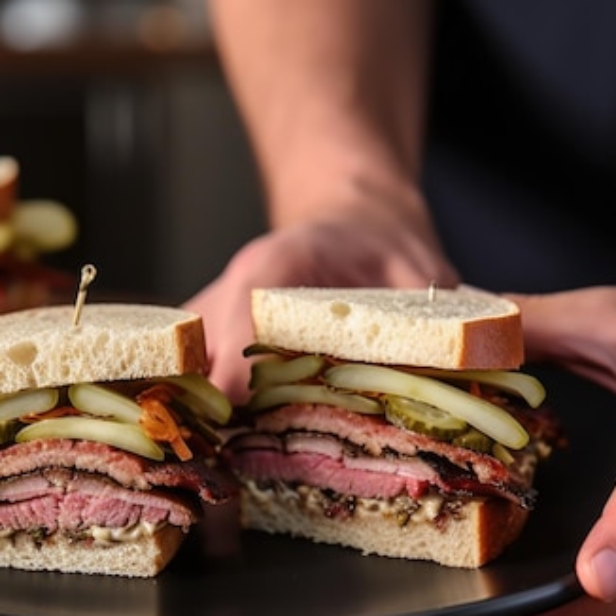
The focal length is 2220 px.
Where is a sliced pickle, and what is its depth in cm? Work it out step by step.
Pixel: (431, 397)
Opposite edges: (329, 369), (528, 433)
Size in the image = sqrt((528 - 329)^2 + (433 - 369)^2) = 209 px
Actual size ≈ 6.7 cm
Distance = focal length * actual size / size in the image = 2220 * 6.7 / 209 = 71.2 cm
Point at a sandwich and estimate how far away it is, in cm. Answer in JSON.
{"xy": [63, 443], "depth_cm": 70.5}
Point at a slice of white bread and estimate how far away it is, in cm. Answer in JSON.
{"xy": [57, 352], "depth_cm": 71.1}
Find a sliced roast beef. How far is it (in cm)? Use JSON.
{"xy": [55, 488], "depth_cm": 70.6}
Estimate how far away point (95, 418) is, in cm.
70.8
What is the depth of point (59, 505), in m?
0.706
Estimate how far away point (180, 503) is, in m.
0.700
